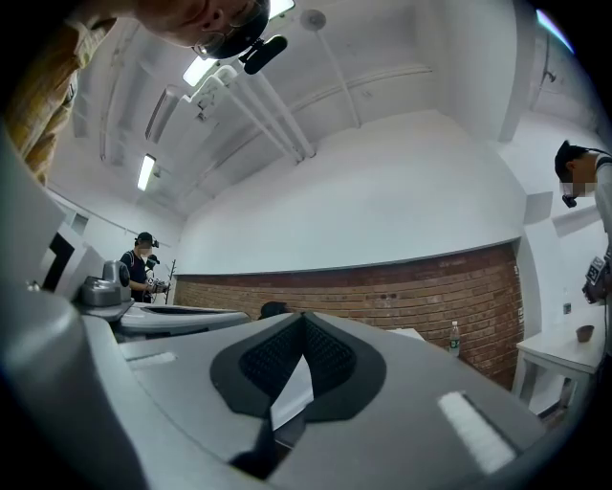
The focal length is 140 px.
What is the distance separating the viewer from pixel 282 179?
5.724 ft

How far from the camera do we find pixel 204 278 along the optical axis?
2.220m

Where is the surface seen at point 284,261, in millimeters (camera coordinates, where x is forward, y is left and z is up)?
(1302, 195, -166)

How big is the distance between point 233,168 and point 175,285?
11.010 feet

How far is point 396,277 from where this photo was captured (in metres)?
0.940

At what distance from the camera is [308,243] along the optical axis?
1.239m

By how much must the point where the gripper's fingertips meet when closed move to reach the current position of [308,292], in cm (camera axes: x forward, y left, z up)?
(112.9, -2.9, -37.7)

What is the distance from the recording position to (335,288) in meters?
1.135

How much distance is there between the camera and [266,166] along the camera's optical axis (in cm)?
209.8

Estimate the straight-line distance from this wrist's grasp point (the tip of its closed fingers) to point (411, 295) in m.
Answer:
1.095

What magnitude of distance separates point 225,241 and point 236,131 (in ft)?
5.184

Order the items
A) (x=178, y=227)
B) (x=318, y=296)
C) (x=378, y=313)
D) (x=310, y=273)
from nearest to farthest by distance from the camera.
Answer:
(x=378, y=313)
(x=318, y=296)
(x=310, y=273)
(x=178, y=227)

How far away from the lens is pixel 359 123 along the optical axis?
1.402m

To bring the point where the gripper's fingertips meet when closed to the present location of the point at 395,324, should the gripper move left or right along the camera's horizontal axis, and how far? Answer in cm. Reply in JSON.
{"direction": "right", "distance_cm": 62.9}

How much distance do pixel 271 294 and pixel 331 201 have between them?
3.570 feet

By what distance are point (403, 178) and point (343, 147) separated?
785 millimetres

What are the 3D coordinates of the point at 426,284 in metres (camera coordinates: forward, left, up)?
(0.815, -0.843, -0.287)

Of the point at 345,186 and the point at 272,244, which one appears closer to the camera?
the point at 345,186

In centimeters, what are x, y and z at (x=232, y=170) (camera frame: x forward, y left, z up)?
(220.6, 127.0, 126.7)

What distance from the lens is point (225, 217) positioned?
85.80 inches

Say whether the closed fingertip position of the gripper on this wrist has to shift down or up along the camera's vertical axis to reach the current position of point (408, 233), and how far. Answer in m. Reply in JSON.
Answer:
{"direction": "up", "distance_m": 0.126}

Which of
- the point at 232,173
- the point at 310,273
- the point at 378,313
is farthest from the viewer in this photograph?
the point at 232,173

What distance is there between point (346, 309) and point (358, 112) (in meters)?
2.105

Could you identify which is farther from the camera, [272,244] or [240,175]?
[240,175]

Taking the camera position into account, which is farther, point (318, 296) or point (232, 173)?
point (232, 173)

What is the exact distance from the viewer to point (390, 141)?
3.824 feet

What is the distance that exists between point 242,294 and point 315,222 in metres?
1.220
